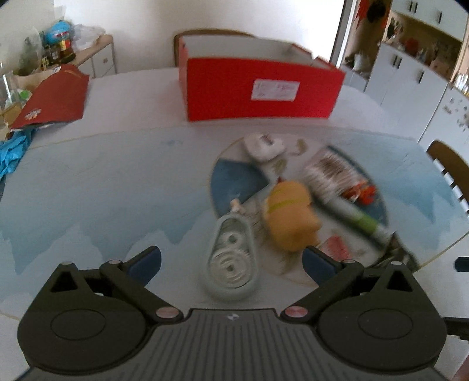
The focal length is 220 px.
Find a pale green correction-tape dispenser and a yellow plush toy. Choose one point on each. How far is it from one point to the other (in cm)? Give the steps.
Pale green correction-tape dispenser: at (232, 264), depth ≈ 17.9 cm
Yellow plush toy: at (289, 217), depth ≈ 17.8 cm
Difference across the image ≈ 6.2 cm
Depth difference = 17.9 - 17.8 = 0.1 cm
Total distance = √(difference across the image² + depth difference²) = √(6.2² + 0.1²) = 6.2 cm
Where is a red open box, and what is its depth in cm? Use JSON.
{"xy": [261, 88], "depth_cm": 31.0}
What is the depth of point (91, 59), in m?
0.634
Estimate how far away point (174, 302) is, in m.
0.164
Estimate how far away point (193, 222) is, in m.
0.218
